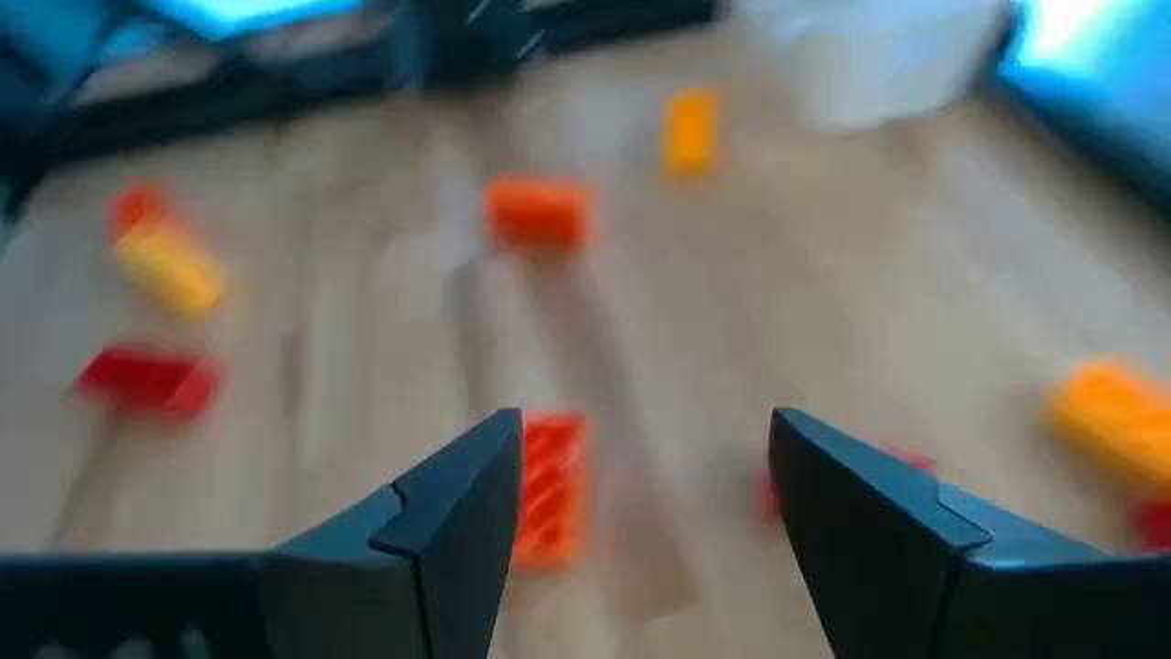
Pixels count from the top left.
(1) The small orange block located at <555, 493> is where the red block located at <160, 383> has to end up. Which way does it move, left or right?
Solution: right
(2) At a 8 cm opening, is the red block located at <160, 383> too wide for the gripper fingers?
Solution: no
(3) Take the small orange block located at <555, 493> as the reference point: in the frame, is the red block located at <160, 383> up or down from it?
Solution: up
